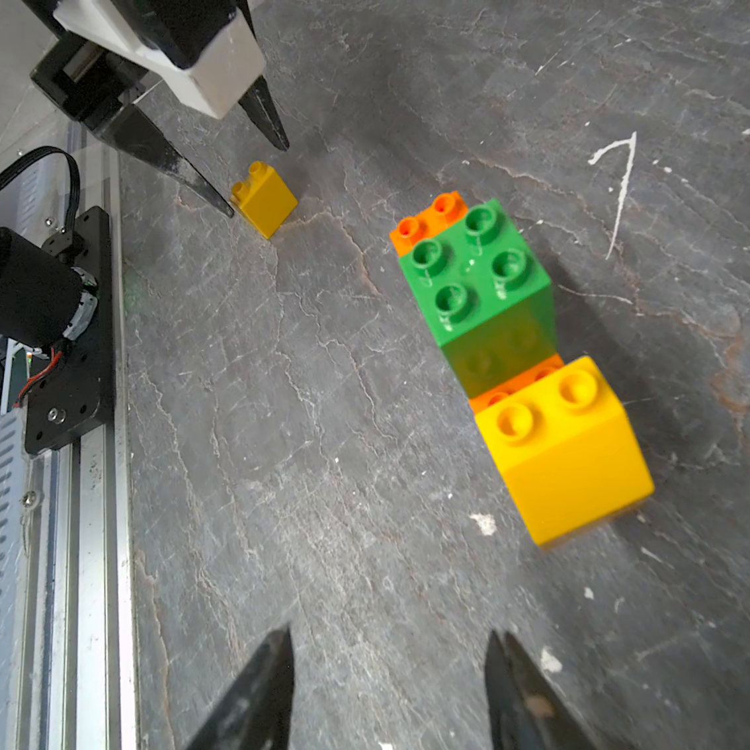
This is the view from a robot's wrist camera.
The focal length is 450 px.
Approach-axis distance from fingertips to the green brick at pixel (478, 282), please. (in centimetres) To be level with the green brick at pixel (478, 282), the gripper must still advance 5.5 cm.
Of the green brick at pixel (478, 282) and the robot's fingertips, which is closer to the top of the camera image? The green brick at pixel (478, 282) is closer to the top edge than the robot's fingertips.
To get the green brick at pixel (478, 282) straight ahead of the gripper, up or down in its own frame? In gripper coordinates, pointing straight at the green brick at pixel (478, 282) requires the gripper to move up.
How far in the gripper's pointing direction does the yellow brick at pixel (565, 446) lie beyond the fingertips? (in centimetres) Along the tool axis, the yellow brick at pixel (565, 446) sits beyond the tool tip by 2.9 cm.
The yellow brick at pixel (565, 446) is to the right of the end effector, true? Yes.
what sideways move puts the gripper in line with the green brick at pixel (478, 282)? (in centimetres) Centering the tool tip on the green brick at pixel (478, 282) calls for a sideways translation of 2.1 cm to the right.
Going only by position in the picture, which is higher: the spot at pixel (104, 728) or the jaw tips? The jaw tips are higher in the picture.
